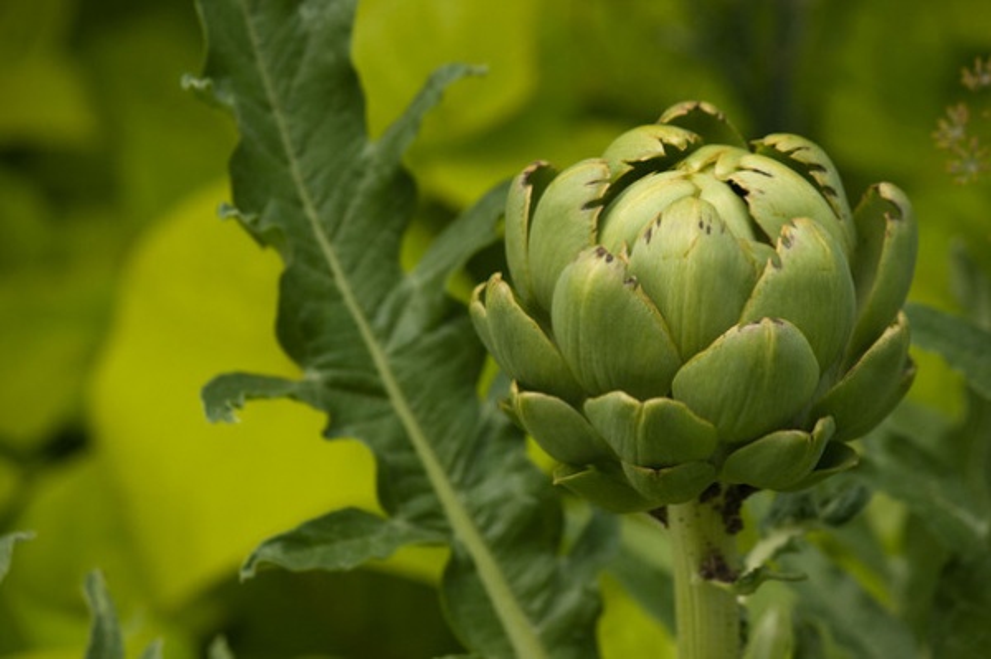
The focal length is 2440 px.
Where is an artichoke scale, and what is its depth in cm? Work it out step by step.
Location: (882, 260)
Opposite edges: (859, 352), (892, 185)
Size in the image = √((892 - 859)² + (352 - 185)²) = 170 px
True size ≈ 3.8 cm
Depth = focal length · true size / size in the image = 2440 · 3.8 / 170 = 54.5 cm
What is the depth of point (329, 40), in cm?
68.9
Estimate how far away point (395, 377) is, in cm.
69.1
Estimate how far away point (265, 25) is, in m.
0.684
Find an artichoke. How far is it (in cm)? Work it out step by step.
Location: (699, 311)
Opposite edges: (478, 331), (907, 291)
Size in the image = √((907 - 478)² + (331 - 291)²) = 431 px
True size ≈ 9.4 cm
Depth = focal length · true size / size in the image = 2440 · 9.4 / 431 = 53.2 cm
